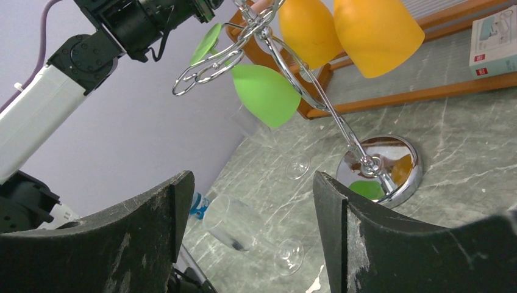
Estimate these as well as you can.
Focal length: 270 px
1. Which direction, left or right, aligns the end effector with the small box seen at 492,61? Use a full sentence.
In this image, the small box seen at 492,61 sits on the gripper's right.
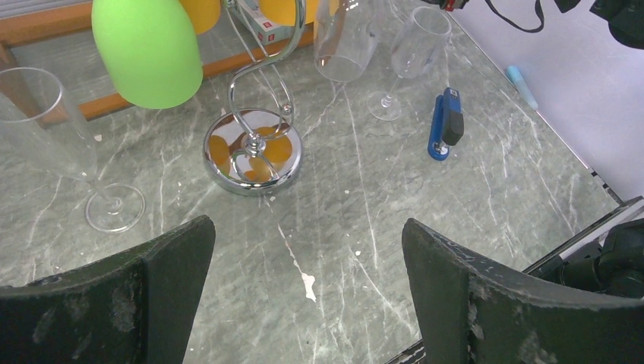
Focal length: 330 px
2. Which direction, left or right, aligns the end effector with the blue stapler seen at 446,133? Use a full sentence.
In this image, the blue stapler seen at 446,133 sits on the gripper's right.
